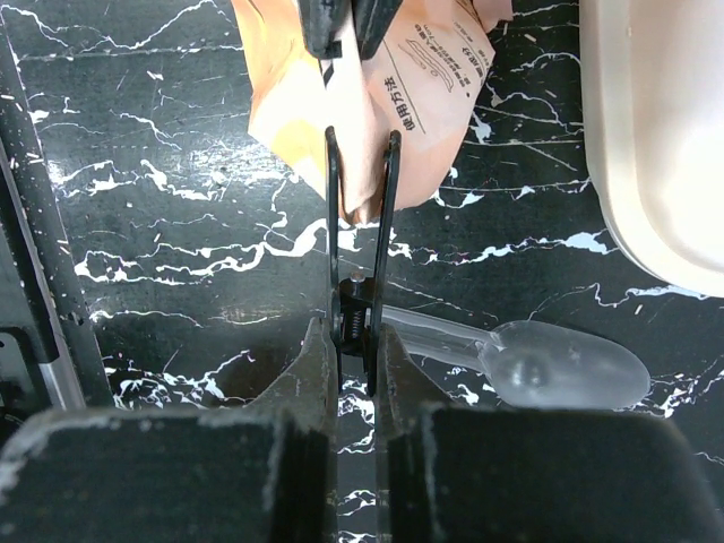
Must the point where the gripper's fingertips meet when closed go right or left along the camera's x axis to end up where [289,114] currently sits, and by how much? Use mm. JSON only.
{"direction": "left", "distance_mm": 26}

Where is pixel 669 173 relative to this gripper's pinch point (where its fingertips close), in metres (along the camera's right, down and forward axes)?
(0.122, -0.060, 0.024)

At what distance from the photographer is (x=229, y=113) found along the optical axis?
0.276 meters

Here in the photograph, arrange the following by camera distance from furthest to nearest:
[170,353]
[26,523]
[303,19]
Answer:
[170,353] > [303,19] > [26,523]

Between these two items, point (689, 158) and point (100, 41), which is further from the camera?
point (100, 41)

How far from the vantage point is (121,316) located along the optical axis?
33.1 centimetres

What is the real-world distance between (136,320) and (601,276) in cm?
33.3

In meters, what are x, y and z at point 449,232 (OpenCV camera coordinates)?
(0.054, -0.029, 0.291)

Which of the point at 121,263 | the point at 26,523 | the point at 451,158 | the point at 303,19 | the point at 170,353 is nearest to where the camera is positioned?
the point at 26,523

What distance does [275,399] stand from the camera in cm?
8.3

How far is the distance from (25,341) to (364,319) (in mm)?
345

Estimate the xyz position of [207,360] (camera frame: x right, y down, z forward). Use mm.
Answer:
(-122, 64, 338)

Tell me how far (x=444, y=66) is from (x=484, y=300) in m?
0.180

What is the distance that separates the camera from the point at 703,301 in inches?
11.56

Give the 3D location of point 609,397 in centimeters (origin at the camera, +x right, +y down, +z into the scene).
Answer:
(17.0, 8.5, 30.8)

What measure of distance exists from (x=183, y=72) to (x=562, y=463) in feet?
0.993

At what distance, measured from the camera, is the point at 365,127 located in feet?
0.355

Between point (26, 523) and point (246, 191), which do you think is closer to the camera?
point (26, 523)

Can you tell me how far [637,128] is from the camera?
0.586ft

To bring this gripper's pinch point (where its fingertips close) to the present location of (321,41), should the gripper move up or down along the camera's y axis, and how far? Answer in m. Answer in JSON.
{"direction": "up", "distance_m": 0.072}

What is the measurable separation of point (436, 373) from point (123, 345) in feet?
0.787

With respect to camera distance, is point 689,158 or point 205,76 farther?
point 205,76

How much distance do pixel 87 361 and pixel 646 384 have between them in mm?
423

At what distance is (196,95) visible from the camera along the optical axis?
274mm

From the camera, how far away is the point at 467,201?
28.3 centimetres

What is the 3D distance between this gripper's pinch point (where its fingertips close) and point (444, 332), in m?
0.166

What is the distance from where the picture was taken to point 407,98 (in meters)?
0.148
